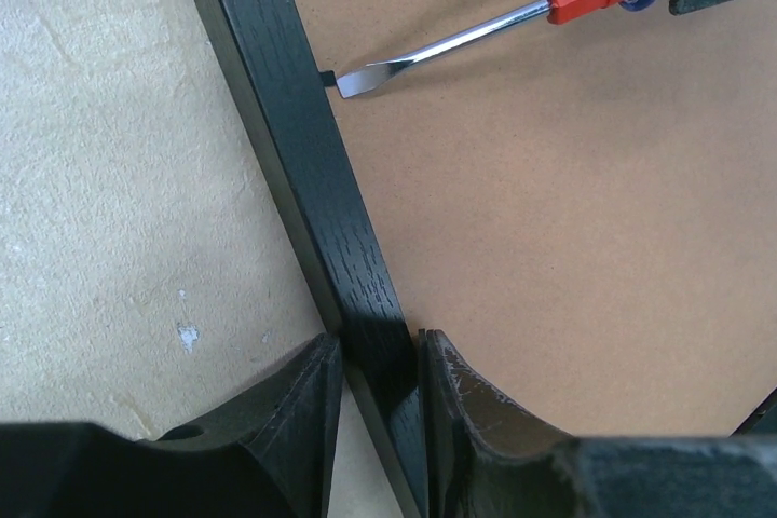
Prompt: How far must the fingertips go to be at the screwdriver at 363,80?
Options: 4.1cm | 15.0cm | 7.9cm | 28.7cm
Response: 7.9cm

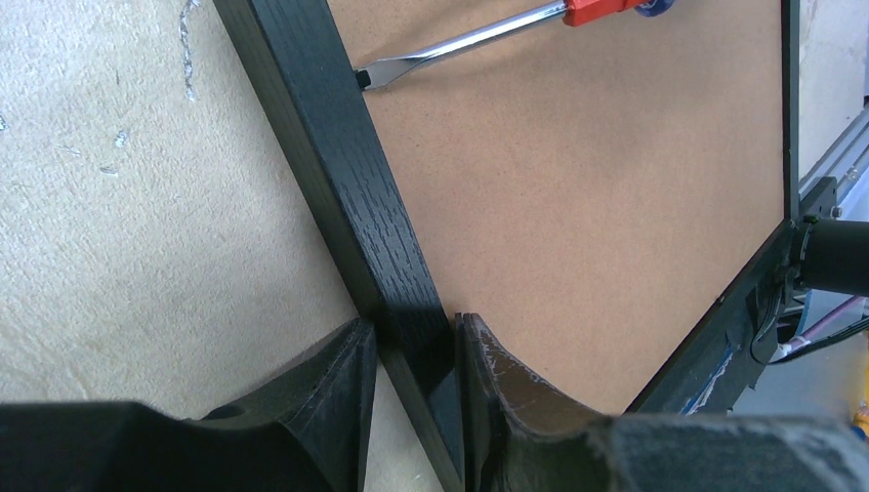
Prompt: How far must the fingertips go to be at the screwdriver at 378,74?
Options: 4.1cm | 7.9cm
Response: 7.9cm

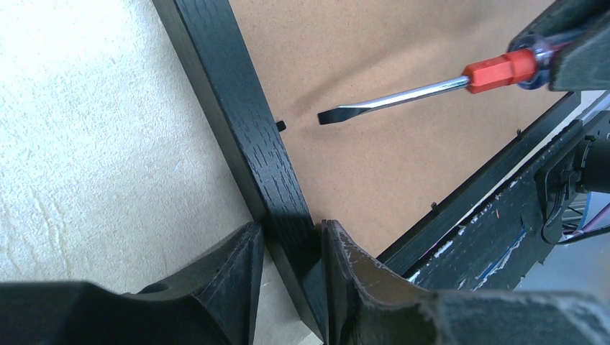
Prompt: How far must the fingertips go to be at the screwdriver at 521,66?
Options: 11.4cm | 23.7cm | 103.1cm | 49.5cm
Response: 11.4cm

